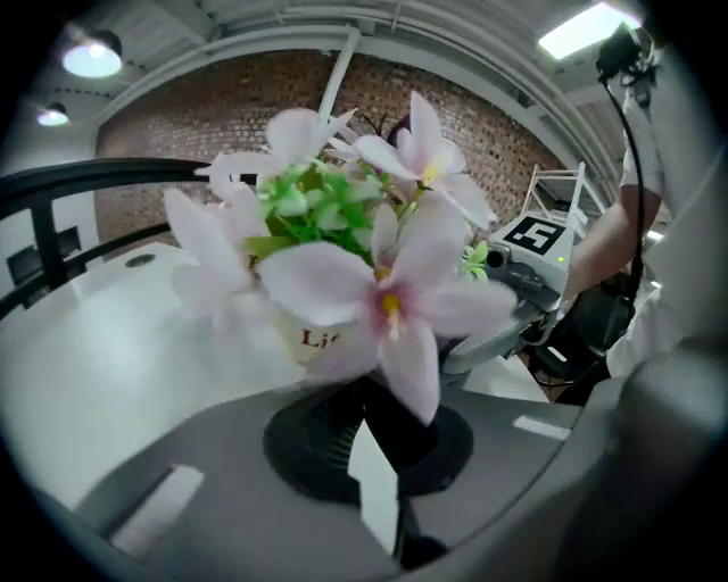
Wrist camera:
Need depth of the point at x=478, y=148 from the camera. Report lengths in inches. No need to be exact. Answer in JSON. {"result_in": 48}
